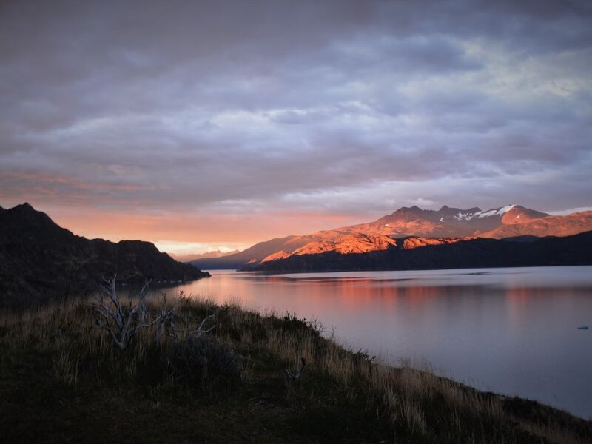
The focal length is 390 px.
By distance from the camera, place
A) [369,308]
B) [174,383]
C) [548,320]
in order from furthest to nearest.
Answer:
[369,308], [548,320], [174,383]

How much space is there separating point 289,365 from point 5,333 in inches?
275

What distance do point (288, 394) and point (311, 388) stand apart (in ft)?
2.60

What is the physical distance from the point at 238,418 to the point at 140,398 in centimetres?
159

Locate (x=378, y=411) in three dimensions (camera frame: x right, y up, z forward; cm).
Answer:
(143, -329, 679)

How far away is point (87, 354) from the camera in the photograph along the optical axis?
781 cm

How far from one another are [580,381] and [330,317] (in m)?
22.3

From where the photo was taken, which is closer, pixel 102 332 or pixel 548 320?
pixel 102 332

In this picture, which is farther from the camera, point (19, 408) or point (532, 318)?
point (532, 318)

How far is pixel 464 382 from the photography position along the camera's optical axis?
53.2ft

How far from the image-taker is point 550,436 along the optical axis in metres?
8.47

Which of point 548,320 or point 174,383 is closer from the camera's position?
point 174,383

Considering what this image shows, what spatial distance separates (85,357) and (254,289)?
72.2 m

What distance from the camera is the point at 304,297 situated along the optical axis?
58.3m

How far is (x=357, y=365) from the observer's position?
1064 cm

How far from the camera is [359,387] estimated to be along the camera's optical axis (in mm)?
8211

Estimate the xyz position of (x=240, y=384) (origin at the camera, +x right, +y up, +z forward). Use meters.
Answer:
(-1.02, -2.98, 7.19)

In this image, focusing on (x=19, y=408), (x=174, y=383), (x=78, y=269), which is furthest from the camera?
(x=78, y=269)

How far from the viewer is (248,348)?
10.4 metres

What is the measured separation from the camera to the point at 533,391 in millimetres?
15578

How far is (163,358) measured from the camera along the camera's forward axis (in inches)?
297

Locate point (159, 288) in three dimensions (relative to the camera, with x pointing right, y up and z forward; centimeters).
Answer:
(-2548, -1236, 7312)

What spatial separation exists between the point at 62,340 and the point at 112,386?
2.89m
